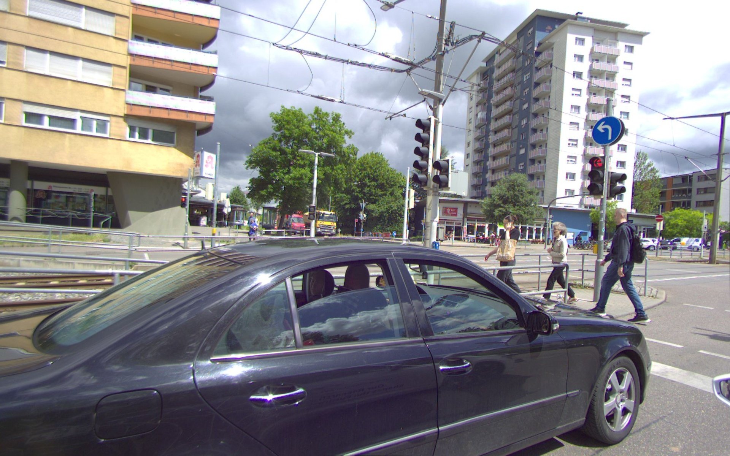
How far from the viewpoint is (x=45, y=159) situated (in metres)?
20.5

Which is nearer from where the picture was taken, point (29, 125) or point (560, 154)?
point (29, 125)

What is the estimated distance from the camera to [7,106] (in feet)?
63.8

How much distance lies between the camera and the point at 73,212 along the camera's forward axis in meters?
23.9

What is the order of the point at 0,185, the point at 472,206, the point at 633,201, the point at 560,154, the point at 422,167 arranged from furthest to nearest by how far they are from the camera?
the point at 633,201
the point at 560,154
the point at 472,206
the point at 0,185
the point at 422,167

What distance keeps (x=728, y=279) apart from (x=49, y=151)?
3131 cm

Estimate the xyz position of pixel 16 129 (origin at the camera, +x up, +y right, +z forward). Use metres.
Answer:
(5.07, -18.37, 19.58)

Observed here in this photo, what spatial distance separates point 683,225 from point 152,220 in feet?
236

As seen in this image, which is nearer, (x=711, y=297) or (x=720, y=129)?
(x=711, y=297)

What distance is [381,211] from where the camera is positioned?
196ft

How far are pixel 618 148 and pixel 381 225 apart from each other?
44.5 meters

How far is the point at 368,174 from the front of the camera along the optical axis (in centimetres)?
6456

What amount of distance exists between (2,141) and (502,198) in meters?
47.7

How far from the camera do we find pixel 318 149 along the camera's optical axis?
30659 mm

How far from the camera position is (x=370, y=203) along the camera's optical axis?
60576mm

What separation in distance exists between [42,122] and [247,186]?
13.5 m

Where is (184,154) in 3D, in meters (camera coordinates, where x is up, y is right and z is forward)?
(4.58, -11.37, 23.22)

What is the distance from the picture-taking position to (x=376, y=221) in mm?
60080

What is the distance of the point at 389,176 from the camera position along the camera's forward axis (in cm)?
6329

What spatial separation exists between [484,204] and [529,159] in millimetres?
27331

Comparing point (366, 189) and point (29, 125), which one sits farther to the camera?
point (366, 189)

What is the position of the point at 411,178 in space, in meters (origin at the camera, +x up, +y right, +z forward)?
(1.01, 0.86, 7.47)

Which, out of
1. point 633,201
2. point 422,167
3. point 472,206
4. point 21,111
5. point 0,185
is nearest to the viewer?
point 422,167
